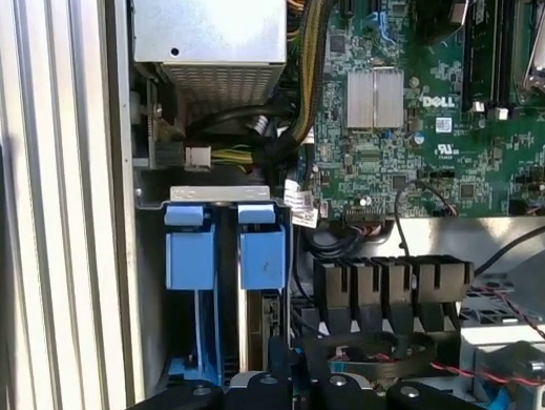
The camera depth at the disk seen at (x=265, y=323) is 8 in.
The surface at (x=33, y=216) lies at roughly 13 in from the camera.
Along the camera's viewing axis, the empty blue carrier seen at (x=190, y=260) is 7 in out.
The estimated distance from the empty blue carrier seen at (x=190, y=260) to the disk seen at (x=265, y=323) is 2 in.
From where the picture was taken, the surface at (x=160, y=45) is about 7 in away.
In this image, the depth of the surface at (x=152, y=213) is roughly 7 in.
